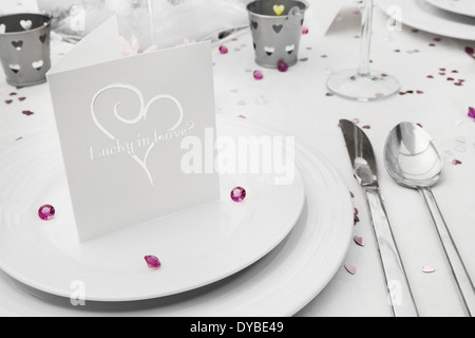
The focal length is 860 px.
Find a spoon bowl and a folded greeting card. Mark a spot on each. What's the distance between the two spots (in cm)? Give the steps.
Spoon bowl: at (413, 157), depth ~ 67.0 cm
Folded greeting card: at (132, 130), depth ~ 54.6 cm
Gap in the image plane ~ 20.5 cm
Depth gap = 67.0 - 54.6 = 12.4 cm
Total distance = sqrt(gap in the image plane**2 + depth gap**2) = sqrt(20.5**2 + 12.4**2) = 24.0 cm
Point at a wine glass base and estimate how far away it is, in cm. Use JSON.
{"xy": [363, 86], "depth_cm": 84.7}
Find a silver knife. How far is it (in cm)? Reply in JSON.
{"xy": [380, 221], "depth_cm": 59.3}
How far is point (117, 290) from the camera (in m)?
0.50
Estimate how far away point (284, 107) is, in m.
0.81
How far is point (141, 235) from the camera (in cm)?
55.8
